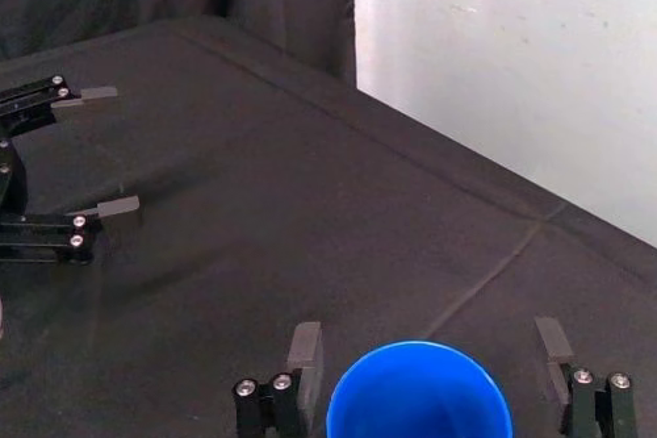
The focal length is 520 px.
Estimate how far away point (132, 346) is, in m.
0.30
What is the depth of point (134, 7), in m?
0.67
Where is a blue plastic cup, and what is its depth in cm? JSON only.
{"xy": [410, 392], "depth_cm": 21.4}
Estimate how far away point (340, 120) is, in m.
0.51
